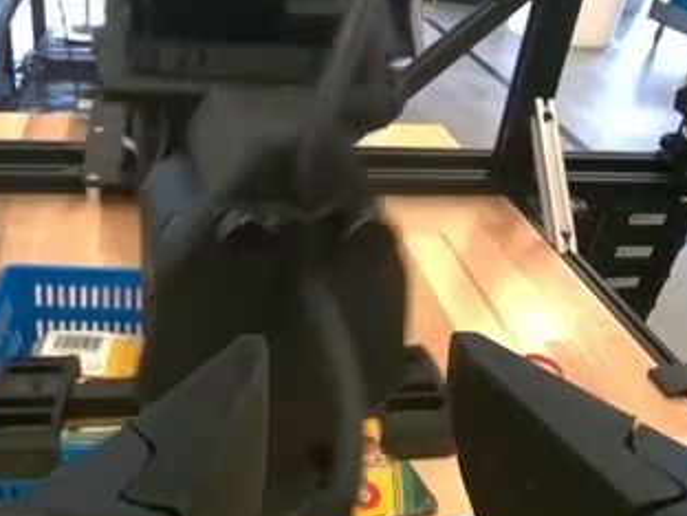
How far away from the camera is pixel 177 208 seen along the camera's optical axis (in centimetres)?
16.1

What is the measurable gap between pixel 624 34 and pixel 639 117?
1405 mm

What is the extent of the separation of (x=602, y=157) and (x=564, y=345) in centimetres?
34.6

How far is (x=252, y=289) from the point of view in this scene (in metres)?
0.153

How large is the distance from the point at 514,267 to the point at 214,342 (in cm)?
51.2

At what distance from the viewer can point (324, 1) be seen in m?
0.199

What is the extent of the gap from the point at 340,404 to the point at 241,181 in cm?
5.6

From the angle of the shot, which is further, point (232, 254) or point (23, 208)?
point (23, 208)

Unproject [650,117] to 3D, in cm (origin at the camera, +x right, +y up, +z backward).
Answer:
(143.8, 65.8, -341.3)

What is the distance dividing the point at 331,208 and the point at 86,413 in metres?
0.158

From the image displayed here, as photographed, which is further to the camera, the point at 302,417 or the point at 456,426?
the point at 302,417

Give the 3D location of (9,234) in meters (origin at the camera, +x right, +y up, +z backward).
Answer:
(-0.275, 0.019, -0.570)

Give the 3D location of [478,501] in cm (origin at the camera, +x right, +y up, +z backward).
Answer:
(1.8, -3.2, -9.5)

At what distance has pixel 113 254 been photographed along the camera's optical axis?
56.7cm

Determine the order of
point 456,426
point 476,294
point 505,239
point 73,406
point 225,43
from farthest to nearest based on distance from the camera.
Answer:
1. point 505,239
2. point 476,294
3. point 73,406
4. point 225,43
5. point 456,426

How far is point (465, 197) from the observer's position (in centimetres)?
73.9

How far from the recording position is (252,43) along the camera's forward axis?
199mm

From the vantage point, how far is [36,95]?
259.2cm

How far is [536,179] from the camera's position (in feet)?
2.399

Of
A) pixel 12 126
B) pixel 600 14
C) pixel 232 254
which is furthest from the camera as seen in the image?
pixel 600 14

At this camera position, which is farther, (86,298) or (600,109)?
(600,109)

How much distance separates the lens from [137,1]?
190 mm
